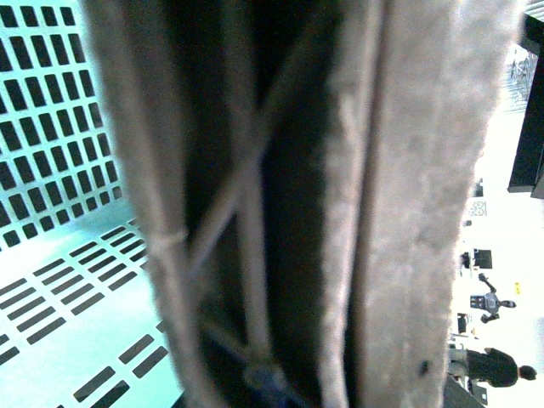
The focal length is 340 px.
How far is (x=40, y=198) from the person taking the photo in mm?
263

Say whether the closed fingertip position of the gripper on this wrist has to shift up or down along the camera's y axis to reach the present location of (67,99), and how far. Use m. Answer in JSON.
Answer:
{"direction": "up", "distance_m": 0.101}

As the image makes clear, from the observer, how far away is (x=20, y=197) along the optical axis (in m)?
0.251

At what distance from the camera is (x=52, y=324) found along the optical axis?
0.218 meters

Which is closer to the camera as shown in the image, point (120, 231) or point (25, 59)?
point (25, 59)

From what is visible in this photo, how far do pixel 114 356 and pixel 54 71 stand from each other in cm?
20.3

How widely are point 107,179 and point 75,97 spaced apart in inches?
2.83

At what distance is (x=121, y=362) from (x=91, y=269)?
3.71 inches

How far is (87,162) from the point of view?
0.926ft

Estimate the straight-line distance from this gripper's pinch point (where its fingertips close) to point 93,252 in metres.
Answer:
0.242

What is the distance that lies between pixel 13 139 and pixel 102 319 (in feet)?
0.461

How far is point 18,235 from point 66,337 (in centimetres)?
9.8

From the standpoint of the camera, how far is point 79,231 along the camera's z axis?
29.2 cm

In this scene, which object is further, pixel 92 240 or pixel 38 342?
pixel 92 240

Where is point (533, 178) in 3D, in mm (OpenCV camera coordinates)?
(387, -44, 497)

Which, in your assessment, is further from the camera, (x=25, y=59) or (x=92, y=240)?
(x=92, y=240)

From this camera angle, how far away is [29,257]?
26.4cm

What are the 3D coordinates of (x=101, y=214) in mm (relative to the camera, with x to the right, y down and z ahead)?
(-152, 6, 302)

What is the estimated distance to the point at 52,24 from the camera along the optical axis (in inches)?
9.18

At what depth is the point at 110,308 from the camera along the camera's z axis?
228 millimetres

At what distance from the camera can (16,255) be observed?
0.838 ft

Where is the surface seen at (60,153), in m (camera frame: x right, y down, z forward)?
(-0.166, -0.043, 0.265)

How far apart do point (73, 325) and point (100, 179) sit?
0.421 ft

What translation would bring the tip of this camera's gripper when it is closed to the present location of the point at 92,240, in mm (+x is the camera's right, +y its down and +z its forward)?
(-168, 9, 195)
